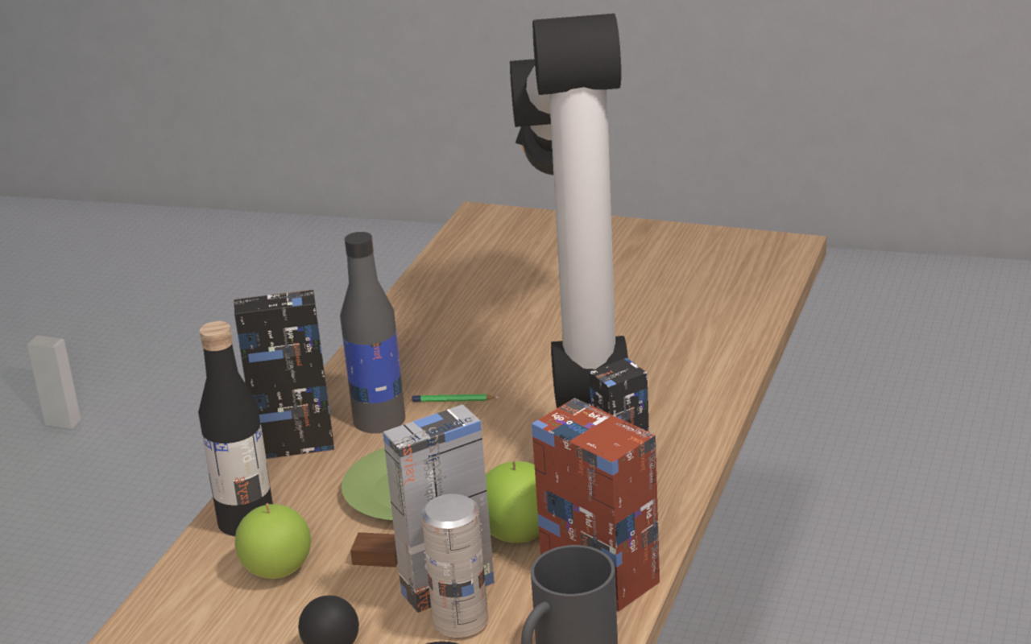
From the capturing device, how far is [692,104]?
422.2cm

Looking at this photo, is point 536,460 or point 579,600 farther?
point 536,460

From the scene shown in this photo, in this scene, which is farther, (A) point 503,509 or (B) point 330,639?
(A) point 503,509

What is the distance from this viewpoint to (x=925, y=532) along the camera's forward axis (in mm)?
3294

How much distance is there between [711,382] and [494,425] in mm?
259

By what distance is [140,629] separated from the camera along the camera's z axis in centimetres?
174.4

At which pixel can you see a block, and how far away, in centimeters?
(374, 550), 180.4 centimeters

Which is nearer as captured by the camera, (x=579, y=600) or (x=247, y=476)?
(x=579, y=600)

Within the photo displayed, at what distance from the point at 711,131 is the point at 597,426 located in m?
2.636

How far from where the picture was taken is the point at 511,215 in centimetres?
250.2

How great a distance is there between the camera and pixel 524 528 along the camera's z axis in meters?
1.791

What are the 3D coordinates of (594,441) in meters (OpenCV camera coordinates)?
(0.073, 0.111, 1.670)

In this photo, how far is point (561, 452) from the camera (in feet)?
5.541

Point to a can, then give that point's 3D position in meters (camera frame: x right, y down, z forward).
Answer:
(455, 565), at (-0.055, 0.224, 1.656)

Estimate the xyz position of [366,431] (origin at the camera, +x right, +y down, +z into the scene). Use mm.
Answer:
(-168, 123, 2030)

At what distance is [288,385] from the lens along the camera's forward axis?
1955mm

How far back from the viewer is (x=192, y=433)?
3752 millimetres

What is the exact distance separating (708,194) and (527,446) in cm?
242.3

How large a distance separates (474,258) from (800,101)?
6.366ft
